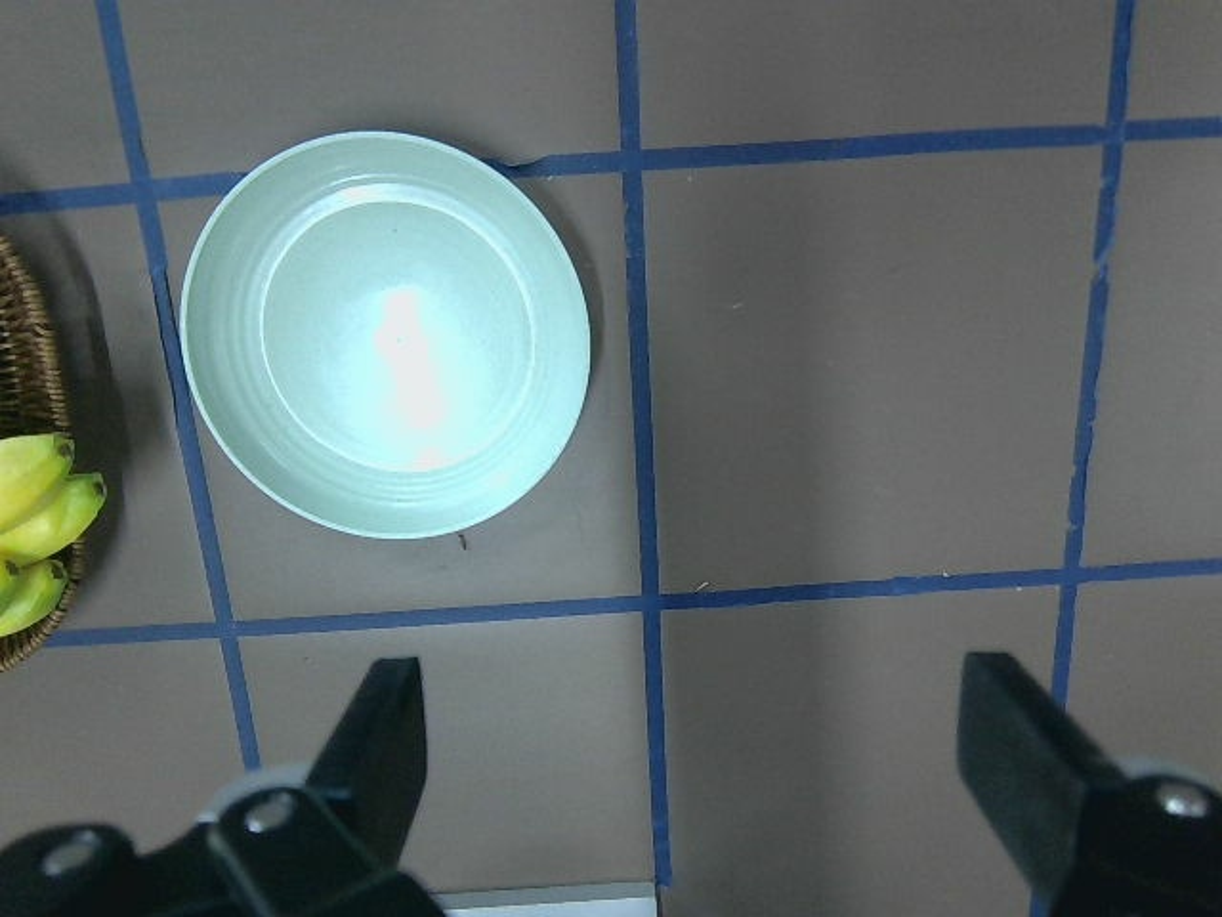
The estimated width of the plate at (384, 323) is 7.7 inches.
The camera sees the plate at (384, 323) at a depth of 17.7 inches.
